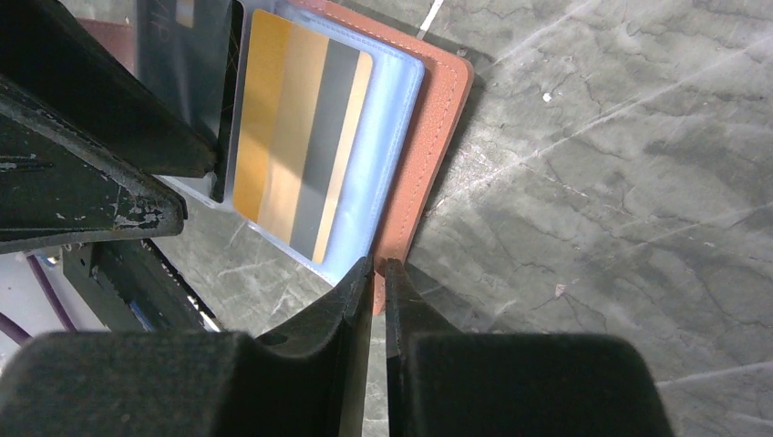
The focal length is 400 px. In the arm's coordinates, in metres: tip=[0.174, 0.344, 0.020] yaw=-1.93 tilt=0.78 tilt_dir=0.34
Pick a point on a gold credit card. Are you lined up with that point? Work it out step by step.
Gold credit card: pixel (307, 79)
Going straight down, the gripper lands at: (390, 259)
Error right in the image ≈ -0.026 m
Error up in the image ≈ 0.066 m
Image right, in the arm's axes = (cos(yaw), sin(yaw)) = (cos(-1.93), sin(-1.93)) = (-0.352, -0.936)
Image up, in the arm's axes = (-sin(yaw), cos(yaw)) = (0.936, -0.352)
Move = error right × image right + error up × image up = -0.026 × (-0.352, -0.936) + 0.066 × (0.936, -0.352) = (0.071, 0.001) m
Goal = tip + move = (0.174, 0.344) + (0.071, 0.001) = (0.245, 0.345) m
Length of the move = √(0.071² + 0.001²) = 0.071 m
Lined up (within 0.02 m)? 0.071 ≥ 0.02, so no
